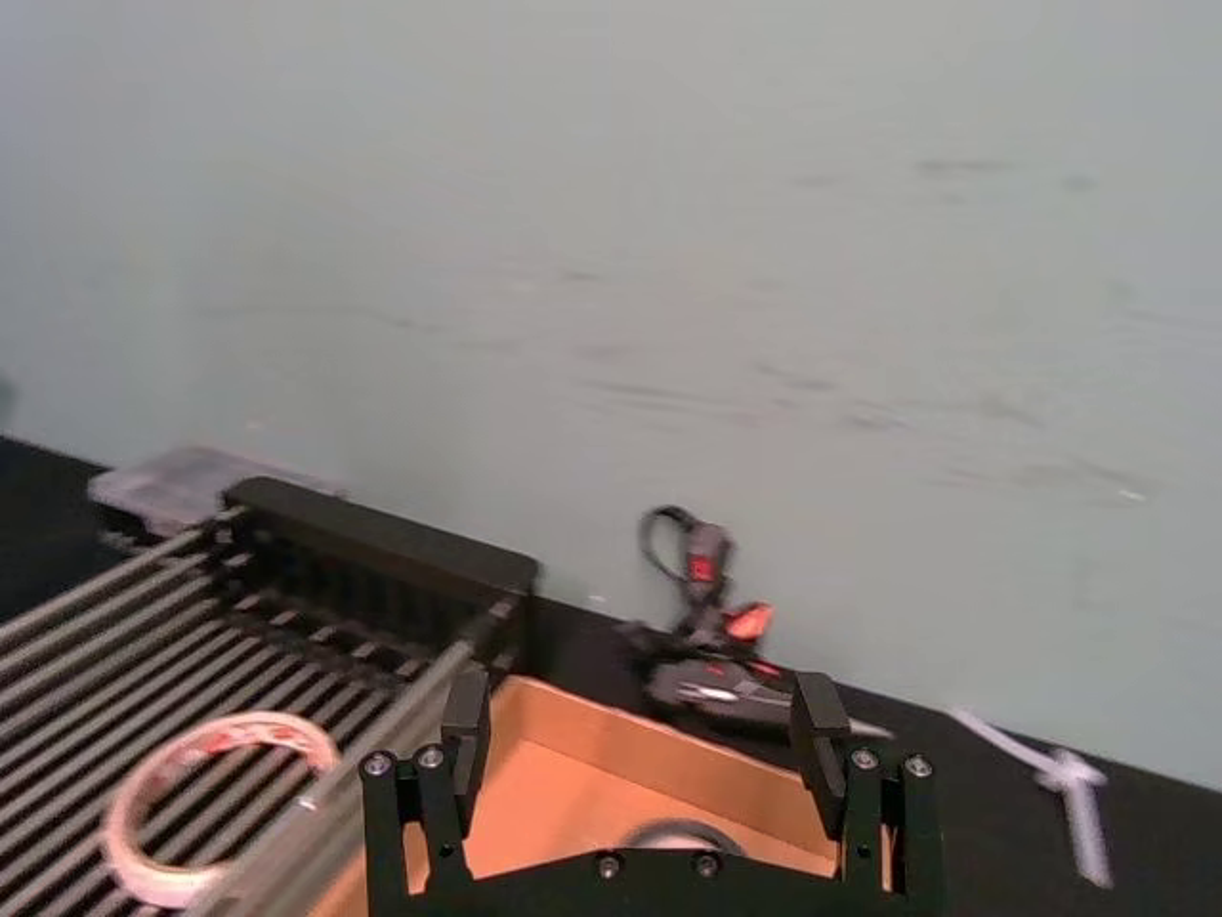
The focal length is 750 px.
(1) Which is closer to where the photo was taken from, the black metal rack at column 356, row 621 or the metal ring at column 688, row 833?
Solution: The metal ring
